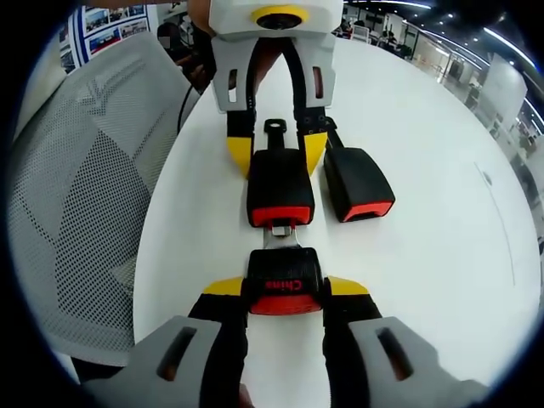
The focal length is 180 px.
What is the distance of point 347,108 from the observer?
0.273 m

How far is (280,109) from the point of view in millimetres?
261

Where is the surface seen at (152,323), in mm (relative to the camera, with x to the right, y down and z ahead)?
(-108, 104, 102)

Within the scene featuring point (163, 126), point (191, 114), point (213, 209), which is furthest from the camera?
point (191, 114)

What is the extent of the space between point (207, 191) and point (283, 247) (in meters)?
0.098

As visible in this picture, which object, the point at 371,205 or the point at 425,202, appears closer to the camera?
the point at 371,205

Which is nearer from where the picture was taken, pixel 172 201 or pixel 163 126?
pixel 172 201

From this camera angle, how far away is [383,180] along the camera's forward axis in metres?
0.142

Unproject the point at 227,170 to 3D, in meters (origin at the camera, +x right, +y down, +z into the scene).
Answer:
(-0.054, -0.036, 0.190)

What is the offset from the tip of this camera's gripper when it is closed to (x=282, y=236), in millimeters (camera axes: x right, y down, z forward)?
(0, -36, 12)

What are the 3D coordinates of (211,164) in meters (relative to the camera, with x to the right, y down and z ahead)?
(-0.076, -0.045, 0.196)

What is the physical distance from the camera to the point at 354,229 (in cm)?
15.3

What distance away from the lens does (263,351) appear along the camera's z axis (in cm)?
9.9

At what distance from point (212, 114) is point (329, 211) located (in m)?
0.240

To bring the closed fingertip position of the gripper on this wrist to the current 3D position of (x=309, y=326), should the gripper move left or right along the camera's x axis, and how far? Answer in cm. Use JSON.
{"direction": "right", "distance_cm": 2.0}

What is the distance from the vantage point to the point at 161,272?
0.422 ft

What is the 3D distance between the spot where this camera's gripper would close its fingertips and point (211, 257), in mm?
63

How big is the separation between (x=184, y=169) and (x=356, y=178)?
187mm

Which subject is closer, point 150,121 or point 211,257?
point 211,257

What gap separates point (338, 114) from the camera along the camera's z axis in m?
0.258

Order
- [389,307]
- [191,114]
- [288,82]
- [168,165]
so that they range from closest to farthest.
[389,307], [168,165], [191,114], [288,82]

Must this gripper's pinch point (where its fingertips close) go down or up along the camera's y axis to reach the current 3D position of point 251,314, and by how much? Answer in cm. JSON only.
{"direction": "down", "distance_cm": 2.1}

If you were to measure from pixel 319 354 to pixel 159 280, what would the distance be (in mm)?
145

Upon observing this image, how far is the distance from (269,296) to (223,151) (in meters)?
0.171

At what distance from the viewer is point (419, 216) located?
15.9 cm

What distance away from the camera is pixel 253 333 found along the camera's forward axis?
107mm

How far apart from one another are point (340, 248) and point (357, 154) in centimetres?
9.3
